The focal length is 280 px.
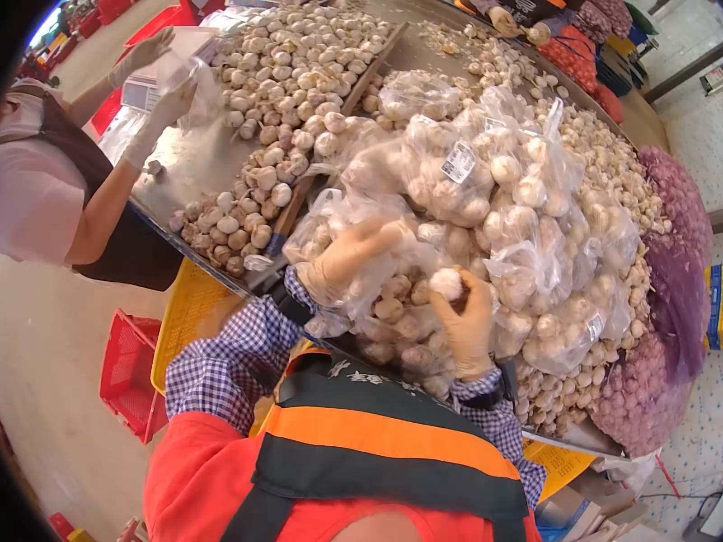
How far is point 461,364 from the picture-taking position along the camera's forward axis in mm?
346

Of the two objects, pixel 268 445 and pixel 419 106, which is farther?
pixel 419 106

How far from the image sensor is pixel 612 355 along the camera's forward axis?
0.446 metres

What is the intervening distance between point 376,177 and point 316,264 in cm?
20.0

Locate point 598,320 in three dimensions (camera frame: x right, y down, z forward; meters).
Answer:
(0.397, 0.085, 0.340)

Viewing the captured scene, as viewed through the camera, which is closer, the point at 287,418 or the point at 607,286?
the point at 287,418

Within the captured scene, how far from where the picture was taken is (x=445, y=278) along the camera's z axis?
37.0 centimetres

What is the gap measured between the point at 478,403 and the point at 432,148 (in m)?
0.374

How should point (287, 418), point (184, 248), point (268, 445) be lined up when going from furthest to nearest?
point (184, 248), point (287, 418), point (268, 445)

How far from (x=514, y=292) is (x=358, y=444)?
0.328 meters

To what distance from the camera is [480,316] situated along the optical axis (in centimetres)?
34.8

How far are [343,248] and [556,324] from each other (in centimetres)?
34.9

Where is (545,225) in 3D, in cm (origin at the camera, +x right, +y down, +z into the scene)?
(28.1, -7.0, 35.6)

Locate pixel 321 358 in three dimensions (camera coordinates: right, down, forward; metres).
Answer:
(-0.078, 0.165, 0.504)

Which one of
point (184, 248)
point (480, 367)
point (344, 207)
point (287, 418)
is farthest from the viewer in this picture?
point (184, 248)

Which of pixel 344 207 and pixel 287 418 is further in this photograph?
pixel 344 207

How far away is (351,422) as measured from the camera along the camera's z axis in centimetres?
22.5

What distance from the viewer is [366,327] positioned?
1.441 ft

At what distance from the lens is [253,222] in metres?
0.539

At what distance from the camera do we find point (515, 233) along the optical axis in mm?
352

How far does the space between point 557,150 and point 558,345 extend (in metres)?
0.324

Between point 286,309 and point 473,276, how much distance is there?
0.260 meters

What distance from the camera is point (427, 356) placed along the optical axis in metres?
0.449
